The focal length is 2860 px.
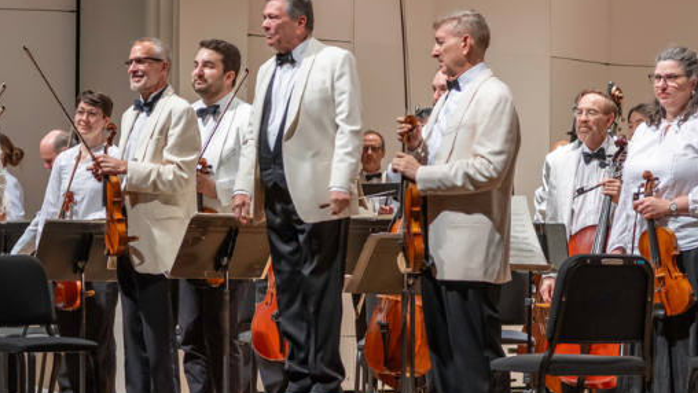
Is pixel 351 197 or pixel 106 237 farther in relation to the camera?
pixel 106 237

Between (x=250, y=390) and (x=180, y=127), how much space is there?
2.26 metres

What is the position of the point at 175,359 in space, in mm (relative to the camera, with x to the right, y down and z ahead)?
(-732, 686, 12042)

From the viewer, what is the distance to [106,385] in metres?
14.2

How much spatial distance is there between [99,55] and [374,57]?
190 centimetres

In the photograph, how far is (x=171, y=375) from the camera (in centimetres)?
1197

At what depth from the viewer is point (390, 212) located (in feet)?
48.4

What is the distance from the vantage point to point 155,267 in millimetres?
11909

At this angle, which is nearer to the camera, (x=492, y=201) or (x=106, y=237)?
(x=492, y=201)

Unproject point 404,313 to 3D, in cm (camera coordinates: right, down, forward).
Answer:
(20, 42, 1017)

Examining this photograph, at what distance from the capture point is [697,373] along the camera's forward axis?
979 cm

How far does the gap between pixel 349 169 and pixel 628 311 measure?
1.05 meters

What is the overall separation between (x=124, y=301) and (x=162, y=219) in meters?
0.40

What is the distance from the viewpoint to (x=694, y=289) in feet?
34.3

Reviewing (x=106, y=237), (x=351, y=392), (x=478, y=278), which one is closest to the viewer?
(x=478, y=278)

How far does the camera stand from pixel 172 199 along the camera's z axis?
40.1ft

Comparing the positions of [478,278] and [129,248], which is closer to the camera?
[478,278]

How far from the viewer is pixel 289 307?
9.71 metres

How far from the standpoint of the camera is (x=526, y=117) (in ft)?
66.0

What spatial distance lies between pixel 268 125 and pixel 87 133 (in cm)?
559

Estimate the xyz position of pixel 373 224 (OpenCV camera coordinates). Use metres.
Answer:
(0.11, 0.12, 12.50)

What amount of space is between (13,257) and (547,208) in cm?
356

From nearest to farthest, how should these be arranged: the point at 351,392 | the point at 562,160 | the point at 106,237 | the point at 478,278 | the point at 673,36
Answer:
the point at 478,278 < the point at 106,237 < the point at 562,160 < the point at 351,392 < the point at 673,36
